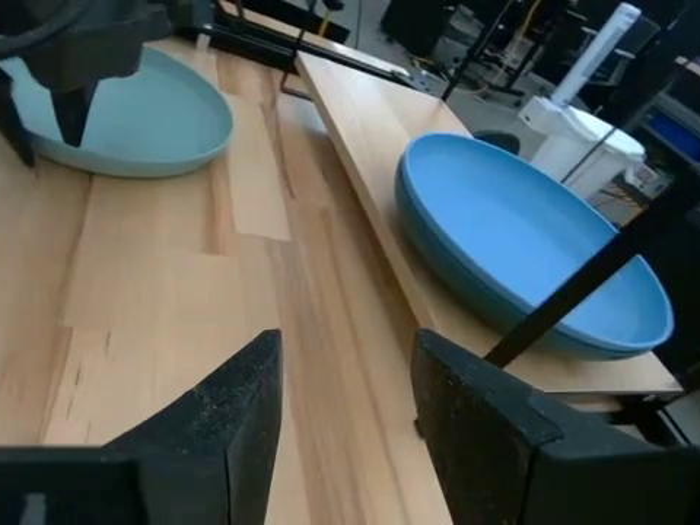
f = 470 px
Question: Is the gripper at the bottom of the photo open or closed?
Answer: The gripper is open.

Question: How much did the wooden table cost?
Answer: The photo can't tell us that.

Question: I'm trying to figure out if the pale blue-green plate @ [129, 118] or the point at [59, 363] is closer to the camera. Which?
Answer: The point at [59, 363] is in front.

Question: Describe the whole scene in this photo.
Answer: The view looks across a light wooden table, with a pale blue-green plate at the upper left and a stack of blue plates on a raised wooden surface at the right. Dark gripper fingers are at the bottom, and another dark gripper-like part hangs over the plate at the upper left. A cluttered room with cables and equipment is in the background.

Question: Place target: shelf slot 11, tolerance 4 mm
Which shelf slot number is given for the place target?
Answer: Slot 11

